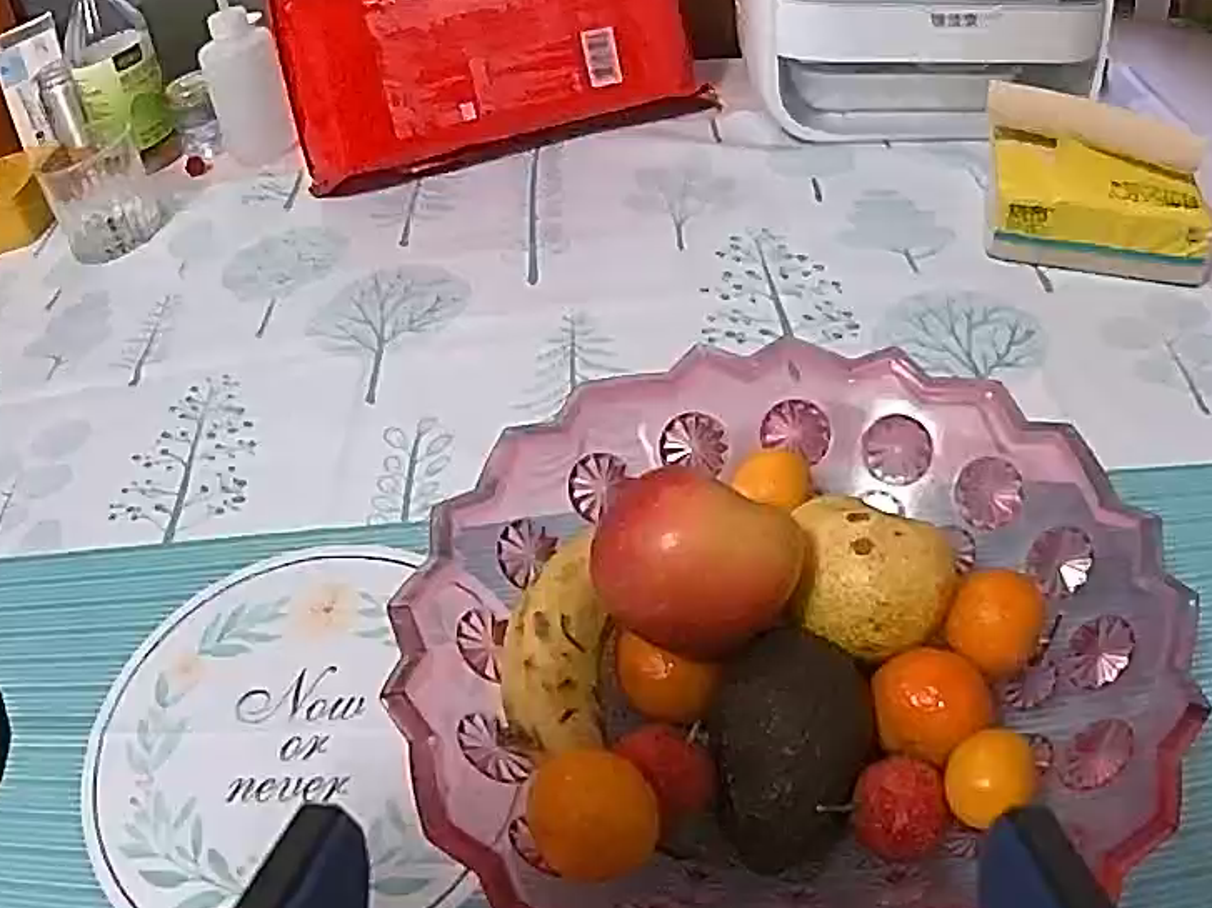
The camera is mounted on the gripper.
1. If the dark avocado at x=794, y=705 drifted to the right in the image and the red package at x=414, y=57 didn't move, would the two get closer horizontally?
Options: yes | no
no
2. After applying np.flipud to the image, which would appear higher, the dark avocado or the red package?
Options: the red package | the dark avocado
the dark avocado
3. If a grayscale depth render shows close things white and distant things black, which would be whiter, the red package or the dark avocado?
Options: the red package | the dark avocado
the dark avocado
4. Reading this photo right to left, which comes first, the red package or the dark avocado?
Options: the dark avocado | the red package
the dark avocado
5. If the red package and the dark avocado swapped places, would the red package end up closer to the camera than it is now?
Options: yes | no
yes
6. If the image is covered over from the top downward, is the dark avocado hidden before the red package?
Options: no | yes
no
